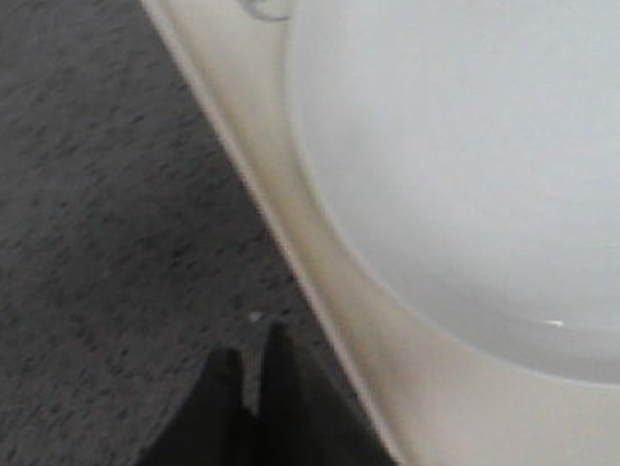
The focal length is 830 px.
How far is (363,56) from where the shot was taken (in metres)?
0.27

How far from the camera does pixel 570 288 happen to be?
0.26 m

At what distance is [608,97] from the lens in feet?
0.86

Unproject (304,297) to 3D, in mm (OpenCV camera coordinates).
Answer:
(-2, 20, 264)

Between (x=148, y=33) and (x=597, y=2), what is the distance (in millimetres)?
144

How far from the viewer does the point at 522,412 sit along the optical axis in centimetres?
25.5

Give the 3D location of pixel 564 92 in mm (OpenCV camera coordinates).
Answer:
(79, -44, 263)

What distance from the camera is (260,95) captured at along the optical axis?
27.0 cm

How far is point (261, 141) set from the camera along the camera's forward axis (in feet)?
0.88

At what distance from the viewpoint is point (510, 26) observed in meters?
0.27

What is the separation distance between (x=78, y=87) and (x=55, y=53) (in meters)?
0.01

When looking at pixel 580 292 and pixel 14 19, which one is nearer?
pixel 580 292

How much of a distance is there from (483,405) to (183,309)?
97 mm

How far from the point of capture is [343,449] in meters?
0.09

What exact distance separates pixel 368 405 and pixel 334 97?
3.76 inches

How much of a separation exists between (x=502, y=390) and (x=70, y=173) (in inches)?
6.05

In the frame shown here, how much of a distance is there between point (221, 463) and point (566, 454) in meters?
0.20

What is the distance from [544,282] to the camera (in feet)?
0.84

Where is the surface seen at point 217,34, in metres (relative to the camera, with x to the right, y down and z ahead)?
(-0.031, -0.065, 0.272)
